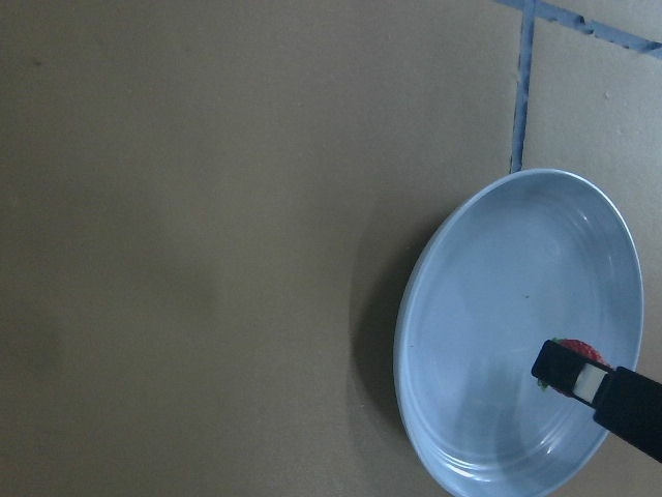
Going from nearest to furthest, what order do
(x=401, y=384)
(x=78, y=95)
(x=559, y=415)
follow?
(x=78, y=95) < (x=401, y=384) < (x=559, y=415)

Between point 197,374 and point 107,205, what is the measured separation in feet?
0.281

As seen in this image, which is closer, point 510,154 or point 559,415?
point 510,154

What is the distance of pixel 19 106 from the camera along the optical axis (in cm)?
18.5

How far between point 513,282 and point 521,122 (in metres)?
0.100

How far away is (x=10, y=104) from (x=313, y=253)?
0.142 meters

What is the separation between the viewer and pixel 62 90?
0.191m

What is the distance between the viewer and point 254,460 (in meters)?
0.241

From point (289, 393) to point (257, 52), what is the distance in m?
0.168

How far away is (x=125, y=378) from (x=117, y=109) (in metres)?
0.115

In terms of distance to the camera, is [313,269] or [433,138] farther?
[433,138]

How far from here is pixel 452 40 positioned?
27.2 cm

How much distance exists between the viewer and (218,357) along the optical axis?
8.99 inches

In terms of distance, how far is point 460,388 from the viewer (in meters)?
0.291

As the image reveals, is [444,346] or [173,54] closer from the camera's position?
[173,54]

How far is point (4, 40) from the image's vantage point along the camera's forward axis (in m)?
0.181

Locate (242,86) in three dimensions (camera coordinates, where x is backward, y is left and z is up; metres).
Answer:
(-0.223, 0.041, 0.076)

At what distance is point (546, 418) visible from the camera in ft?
1.060

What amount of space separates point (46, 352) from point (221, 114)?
0.125 metres

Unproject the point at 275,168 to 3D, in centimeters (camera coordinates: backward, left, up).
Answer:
(-23.3, 2.7, 4.0)

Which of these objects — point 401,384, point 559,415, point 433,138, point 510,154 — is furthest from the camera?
point 559,415

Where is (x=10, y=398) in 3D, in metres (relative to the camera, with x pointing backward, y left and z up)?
(-0.192, 0.128, -0.059)

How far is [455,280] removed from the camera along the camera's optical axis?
0.283 metres
